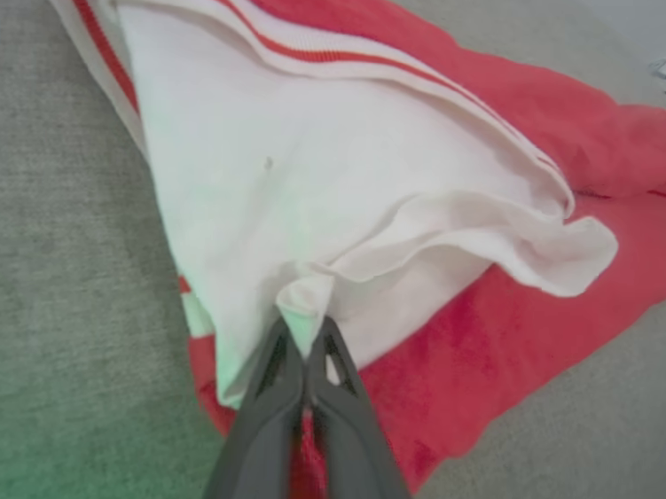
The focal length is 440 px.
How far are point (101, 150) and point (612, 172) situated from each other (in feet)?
0.811

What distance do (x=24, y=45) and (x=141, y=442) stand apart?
105 mm

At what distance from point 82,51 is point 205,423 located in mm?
102

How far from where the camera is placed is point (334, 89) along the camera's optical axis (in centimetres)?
13.3

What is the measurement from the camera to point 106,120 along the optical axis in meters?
0.111

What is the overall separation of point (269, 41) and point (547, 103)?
6.30 inches

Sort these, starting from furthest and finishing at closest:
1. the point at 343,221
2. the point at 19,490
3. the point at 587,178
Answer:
the point at 587,178, the point at 343,221, the point at 19,490

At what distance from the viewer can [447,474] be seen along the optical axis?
0.431 feet

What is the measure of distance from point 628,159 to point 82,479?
11.24 inches

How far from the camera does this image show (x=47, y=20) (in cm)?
11.6

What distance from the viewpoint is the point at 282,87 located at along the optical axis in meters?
0.123

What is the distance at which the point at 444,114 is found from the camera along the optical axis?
15.2cm

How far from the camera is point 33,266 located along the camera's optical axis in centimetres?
8.9

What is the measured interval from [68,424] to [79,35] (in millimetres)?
99

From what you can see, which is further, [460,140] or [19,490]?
[460,140]

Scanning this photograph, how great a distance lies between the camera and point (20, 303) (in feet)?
0.280

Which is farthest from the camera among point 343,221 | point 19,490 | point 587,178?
point 587,178

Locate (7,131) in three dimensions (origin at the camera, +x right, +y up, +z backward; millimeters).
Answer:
(-77, 28, -98)

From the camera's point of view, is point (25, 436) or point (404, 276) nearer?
point (25, 436)

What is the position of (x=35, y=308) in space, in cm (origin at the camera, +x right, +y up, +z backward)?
(-6.2, -1.2, -8.6)

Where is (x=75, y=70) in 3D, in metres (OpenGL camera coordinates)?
(-0.069, 0.048, -0.113)

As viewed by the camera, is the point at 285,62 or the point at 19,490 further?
the point at 285,62

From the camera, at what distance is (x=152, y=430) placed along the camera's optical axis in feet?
0.292
